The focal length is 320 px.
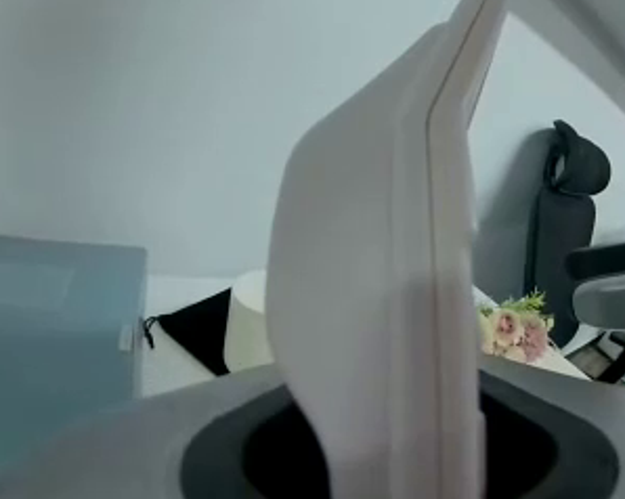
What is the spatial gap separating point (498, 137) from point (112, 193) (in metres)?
0.718

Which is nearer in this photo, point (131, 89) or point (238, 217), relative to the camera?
point (131, 89)

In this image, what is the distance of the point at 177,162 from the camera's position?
0.432 m

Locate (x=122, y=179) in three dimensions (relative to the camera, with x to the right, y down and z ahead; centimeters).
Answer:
(-26.6, -8.7, 42.1)

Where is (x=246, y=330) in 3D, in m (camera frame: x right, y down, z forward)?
(-0.059, 0.071, 0.288)

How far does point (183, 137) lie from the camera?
0.418m

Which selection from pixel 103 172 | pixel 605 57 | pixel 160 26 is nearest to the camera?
pixel 160 26

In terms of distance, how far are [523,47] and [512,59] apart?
0.046 meters

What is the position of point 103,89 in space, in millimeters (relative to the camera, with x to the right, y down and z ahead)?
(-281, -191, 360)

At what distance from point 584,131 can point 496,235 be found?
0.447 meters

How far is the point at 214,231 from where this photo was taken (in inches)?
19.43

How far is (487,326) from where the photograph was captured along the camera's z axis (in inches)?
12.40

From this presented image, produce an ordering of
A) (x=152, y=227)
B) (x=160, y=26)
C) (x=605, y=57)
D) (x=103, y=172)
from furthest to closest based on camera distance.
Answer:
(x=605, y=57) > (x=152, y=227) > (x=103, y=172) > (x=160, y=26)

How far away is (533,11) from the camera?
447 millimetres

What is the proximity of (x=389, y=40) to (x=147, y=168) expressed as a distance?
408 millimetres

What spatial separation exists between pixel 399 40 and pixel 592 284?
1.539 ft

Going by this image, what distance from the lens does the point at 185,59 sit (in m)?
0.371

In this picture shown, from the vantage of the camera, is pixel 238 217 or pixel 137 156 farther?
pixel 238 217

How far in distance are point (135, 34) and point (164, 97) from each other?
0.090 m

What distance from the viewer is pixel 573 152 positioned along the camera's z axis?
50.3 centimetres

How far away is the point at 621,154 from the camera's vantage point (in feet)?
2.566

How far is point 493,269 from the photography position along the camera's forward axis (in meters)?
0.775

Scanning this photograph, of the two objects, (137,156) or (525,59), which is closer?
(137,156)
